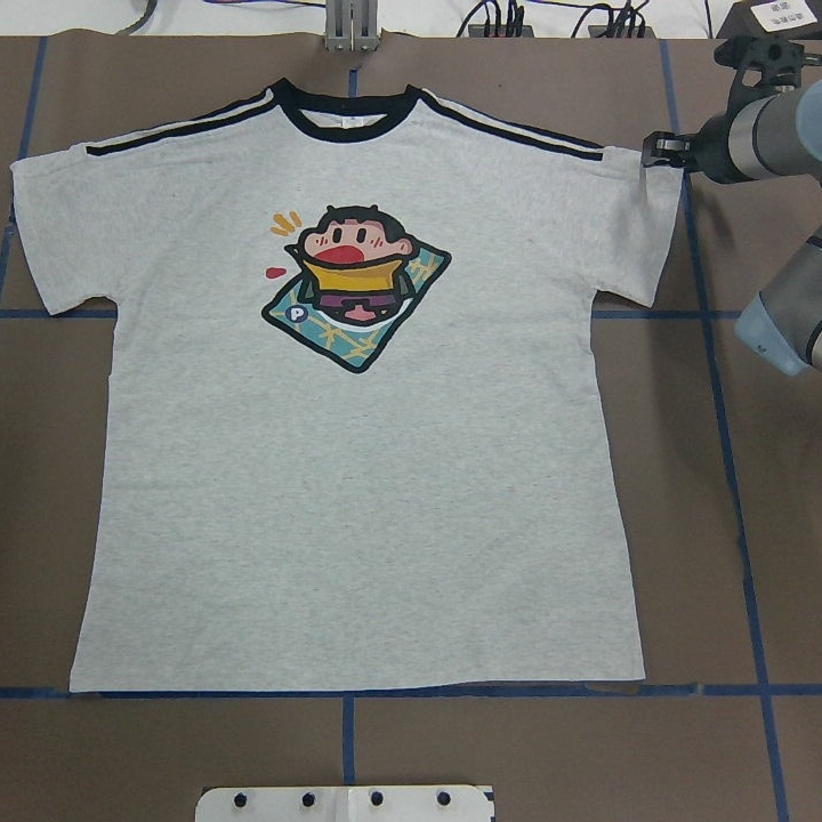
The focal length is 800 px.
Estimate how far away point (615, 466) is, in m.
0.831
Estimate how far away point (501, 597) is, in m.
0.774
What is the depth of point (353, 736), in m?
0.740
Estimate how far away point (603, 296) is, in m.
0.905
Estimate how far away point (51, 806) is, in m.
0.714
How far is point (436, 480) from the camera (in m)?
0.826
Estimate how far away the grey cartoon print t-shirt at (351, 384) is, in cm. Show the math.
Edge pixels: (105, 391), (597, 377)
Physical span: about 52.9 cm
Span in pixels = sqrt((597 - 105)^2 + (391 - 377)^2) = 492 px
Depth = focal length * physical span / span in pixels = 800 * 52.9 / 492 = 86.0 cm
